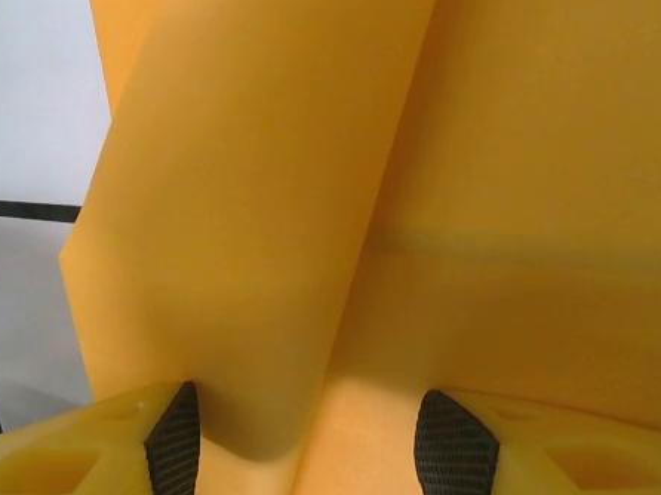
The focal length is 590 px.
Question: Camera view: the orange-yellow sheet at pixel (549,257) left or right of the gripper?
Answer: Right.

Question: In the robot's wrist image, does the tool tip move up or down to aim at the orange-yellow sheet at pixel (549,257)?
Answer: Up.

